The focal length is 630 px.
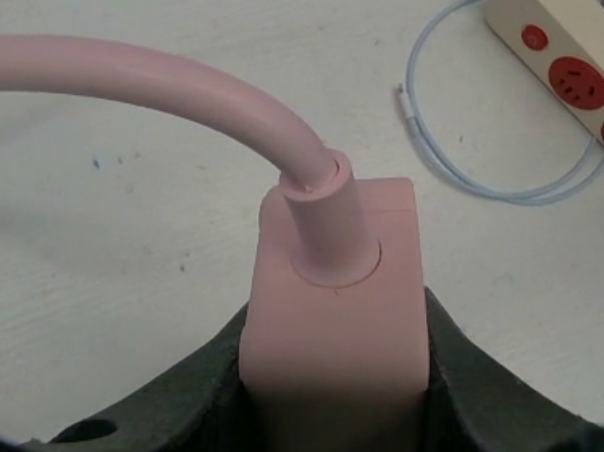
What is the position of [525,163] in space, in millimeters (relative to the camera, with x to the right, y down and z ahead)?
(127, -35, 345)

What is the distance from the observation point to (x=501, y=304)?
331 millimetres

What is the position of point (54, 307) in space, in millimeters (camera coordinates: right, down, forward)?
(-108, 35, 295)

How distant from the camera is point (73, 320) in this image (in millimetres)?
296

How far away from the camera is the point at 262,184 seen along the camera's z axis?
31.9cm

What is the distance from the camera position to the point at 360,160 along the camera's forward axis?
1.080 ft

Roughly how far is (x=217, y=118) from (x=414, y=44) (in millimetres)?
286

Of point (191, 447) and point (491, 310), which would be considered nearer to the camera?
point (191, 447)

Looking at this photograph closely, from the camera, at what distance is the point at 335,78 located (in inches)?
13.13

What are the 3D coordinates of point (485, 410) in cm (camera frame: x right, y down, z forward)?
(2.3, 2.3, 7.8)

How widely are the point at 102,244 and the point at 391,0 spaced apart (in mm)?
200

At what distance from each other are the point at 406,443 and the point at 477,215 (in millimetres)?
251

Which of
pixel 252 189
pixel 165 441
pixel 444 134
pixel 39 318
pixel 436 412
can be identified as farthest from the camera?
pixel 444 134

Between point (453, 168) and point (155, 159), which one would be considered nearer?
point (155, 159)

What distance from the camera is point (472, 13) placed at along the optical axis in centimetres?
35.4

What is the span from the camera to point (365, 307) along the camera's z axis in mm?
93

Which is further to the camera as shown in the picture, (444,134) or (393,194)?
(444,134)

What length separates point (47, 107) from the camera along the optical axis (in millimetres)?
307

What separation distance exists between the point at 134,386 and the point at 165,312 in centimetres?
3.4

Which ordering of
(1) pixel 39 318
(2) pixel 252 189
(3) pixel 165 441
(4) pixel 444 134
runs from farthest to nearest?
(4) pixel 444 134 > (2) pixel 252 189 > (1) pixel 39 318 > (3) pixel 165 441

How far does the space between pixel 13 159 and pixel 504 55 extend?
10.35 inches

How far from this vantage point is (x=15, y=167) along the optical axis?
0.988ft

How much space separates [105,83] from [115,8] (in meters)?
0.26
